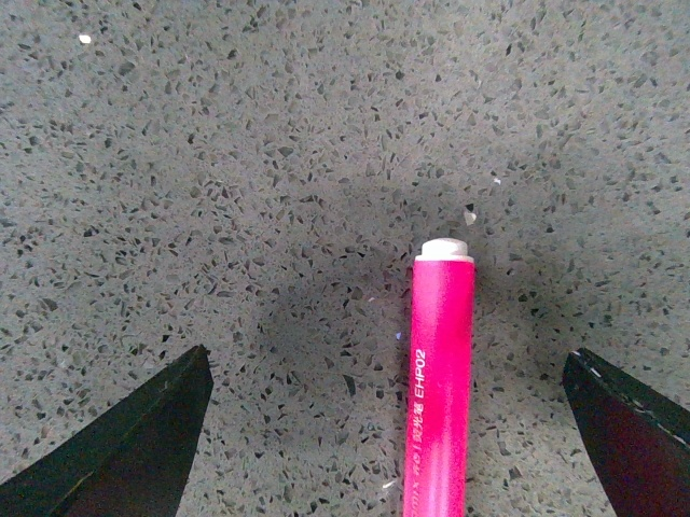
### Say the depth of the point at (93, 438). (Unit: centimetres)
6.8

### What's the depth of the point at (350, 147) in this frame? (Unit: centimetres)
11.6

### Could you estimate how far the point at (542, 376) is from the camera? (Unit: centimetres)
11.3

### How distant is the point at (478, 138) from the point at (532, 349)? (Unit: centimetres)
5.8

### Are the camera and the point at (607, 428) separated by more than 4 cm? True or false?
true

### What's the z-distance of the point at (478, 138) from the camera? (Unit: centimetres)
11.6

